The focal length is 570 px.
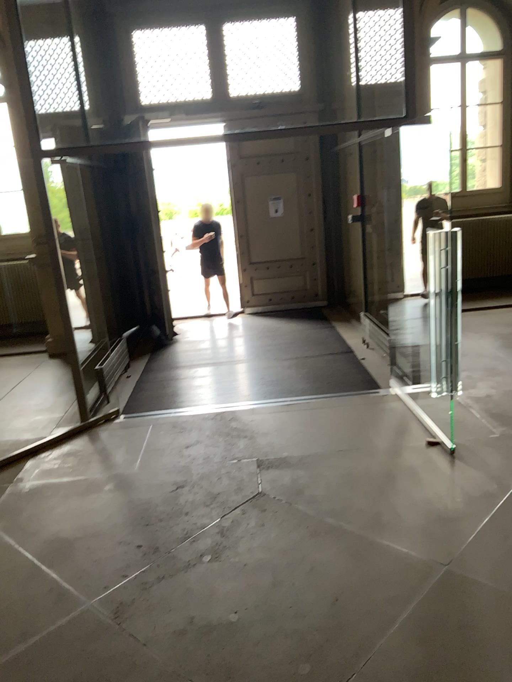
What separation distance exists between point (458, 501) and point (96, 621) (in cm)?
211

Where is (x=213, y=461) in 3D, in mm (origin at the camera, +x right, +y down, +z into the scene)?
(-319, 892, 4156)

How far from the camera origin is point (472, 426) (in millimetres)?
4383

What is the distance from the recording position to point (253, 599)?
2.72 metres

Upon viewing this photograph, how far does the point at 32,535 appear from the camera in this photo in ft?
11.2

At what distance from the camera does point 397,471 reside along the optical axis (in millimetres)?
3793

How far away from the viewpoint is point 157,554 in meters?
3.13

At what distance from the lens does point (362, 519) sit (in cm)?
328

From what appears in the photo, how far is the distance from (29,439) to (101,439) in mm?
593

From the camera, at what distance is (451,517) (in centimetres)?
323

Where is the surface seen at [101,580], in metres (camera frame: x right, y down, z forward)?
(-0.81, 1.26, 2.95)

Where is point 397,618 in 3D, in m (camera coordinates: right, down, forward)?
(0.62, 1.24, 2.52)

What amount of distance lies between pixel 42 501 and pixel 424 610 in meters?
2.53

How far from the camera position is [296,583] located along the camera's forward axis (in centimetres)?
280

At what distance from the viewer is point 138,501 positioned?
146 inches

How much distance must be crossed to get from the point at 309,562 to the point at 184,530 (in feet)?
2.62

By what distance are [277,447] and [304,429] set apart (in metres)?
0.38
